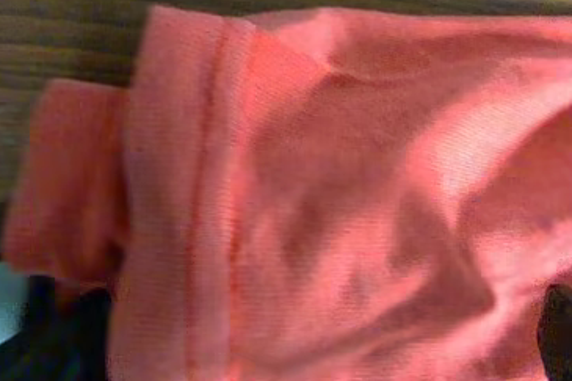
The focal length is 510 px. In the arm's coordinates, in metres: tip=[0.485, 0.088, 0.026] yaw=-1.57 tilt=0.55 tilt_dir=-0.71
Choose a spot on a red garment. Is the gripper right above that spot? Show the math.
Red garment: pixel (350, 171)
Where the gripper would land: (312, 298)
Gap right in the image: about 0.011 m
Gap up in the image: about 0.025 m
Image right, in the arm's axes = (cos(yaw), sin(yaw)) = (cos(-1.57), sin(-1.57)) = (0.001, -1.000)
Image up, in the arm's axes = (-sin(yaw), cos(yaw)) = (1.000, 0.001)
Move = gap right * image right + gap up * image up = 0.011 * (0.001, -1.000) + 0.025 * (1.000, 0.001) = (0.025, -0.011) m
Target = tip + move = (0.485, 0.088) + (0.025, -0.011) = (0.510, 0.077) m
Length of the move = sqrt(0.025^2 + (-0.011)^2) = 0.027 m
Lined up (within 0.02 m)? 0.027 >= 0.02, so no
